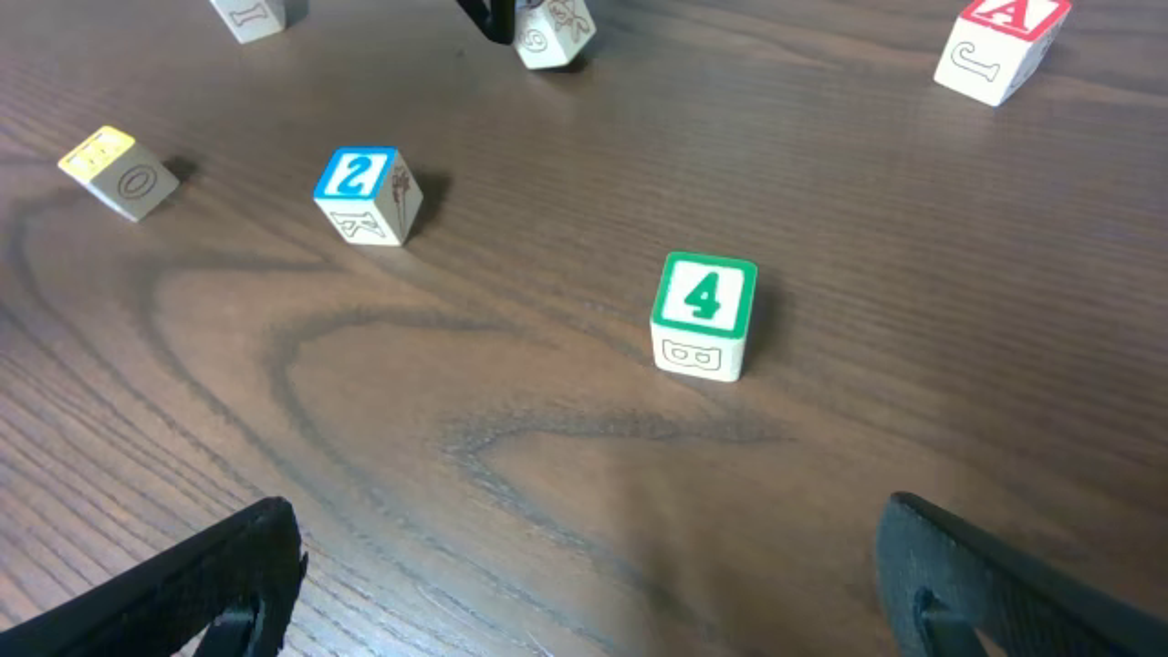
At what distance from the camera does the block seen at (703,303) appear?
roughly 187 millimetres
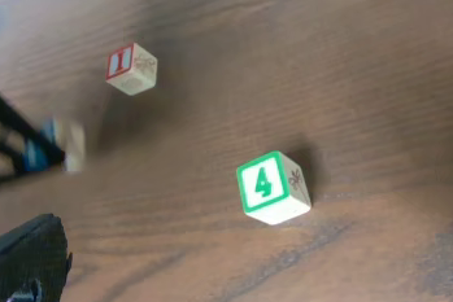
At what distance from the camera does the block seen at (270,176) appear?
roughly 237 millimetres
